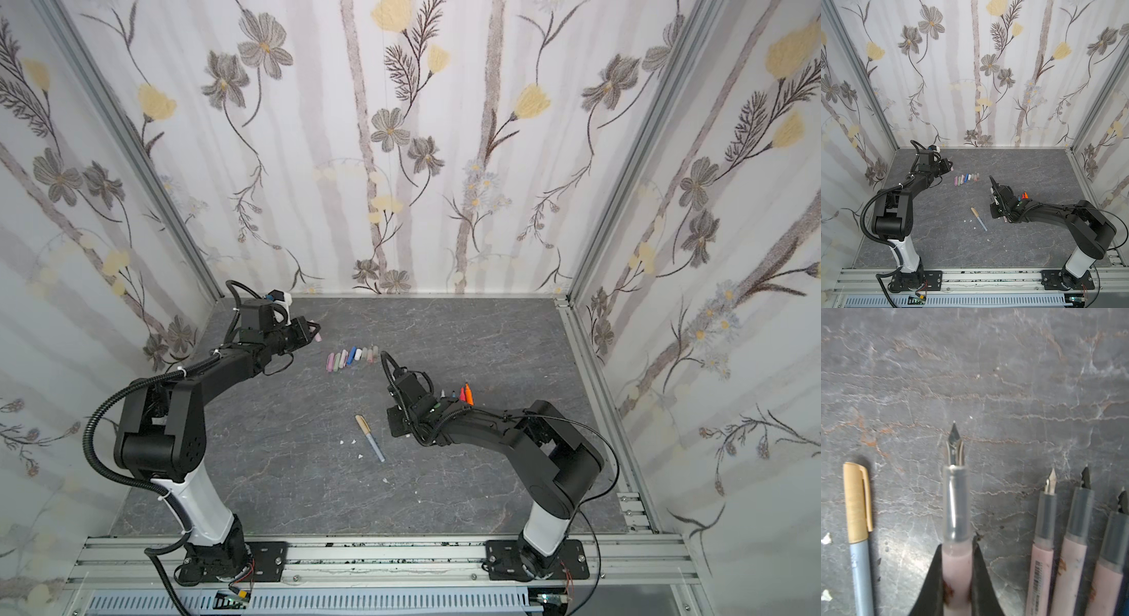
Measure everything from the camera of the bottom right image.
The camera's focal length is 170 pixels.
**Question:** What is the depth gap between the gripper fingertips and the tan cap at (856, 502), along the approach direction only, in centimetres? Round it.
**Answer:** 4 cm ahead.

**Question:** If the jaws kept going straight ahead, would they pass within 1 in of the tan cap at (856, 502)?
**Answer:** Nope

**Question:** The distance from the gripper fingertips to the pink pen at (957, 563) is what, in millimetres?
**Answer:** 24 mm from the fingertips.

